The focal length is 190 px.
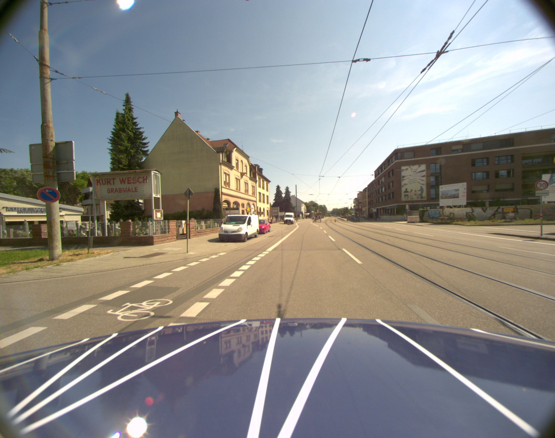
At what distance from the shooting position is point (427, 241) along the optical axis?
11045mm

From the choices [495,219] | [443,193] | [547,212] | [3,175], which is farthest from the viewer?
[3,175]

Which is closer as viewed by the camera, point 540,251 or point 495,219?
point 540,251

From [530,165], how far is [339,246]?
5673cm

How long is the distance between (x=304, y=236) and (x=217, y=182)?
51.4ft

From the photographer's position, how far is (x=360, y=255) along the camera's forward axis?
782cm

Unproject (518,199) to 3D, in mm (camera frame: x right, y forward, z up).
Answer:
(49175, 39934, 4476)

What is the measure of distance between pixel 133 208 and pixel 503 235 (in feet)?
128

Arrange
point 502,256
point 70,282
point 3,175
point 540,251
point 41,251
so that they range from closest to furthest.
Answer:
point 70,282
point 502,256
point 540,251
point 41,251
point 3,175

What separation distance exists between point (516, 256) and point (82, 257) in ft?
55.9

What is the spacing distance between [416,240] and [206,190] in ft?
79.0

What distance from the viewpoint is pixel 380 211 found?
67.0 meters

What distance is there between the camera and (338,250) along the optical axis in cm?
909

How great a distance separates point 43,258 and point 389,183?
62535mm

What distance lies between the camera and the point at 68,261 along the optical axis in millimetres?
7629

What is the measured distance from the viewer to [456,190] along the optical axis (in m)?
27.2

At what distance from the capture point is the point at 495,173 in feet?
135

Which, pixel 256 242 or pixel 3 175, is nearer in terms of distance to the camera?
pixel 256 242

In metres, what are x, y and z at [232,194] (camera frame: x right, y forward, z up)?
(-7.09, 29.89, 4.16)

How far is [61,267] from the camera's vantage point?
6999 mm

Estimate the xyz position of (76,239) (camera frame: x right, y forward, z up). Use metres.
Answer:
(-12.24, 11.79, -1.12)

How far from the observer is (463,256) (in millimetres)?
7300

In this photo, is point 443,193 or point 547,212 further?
point 443,193
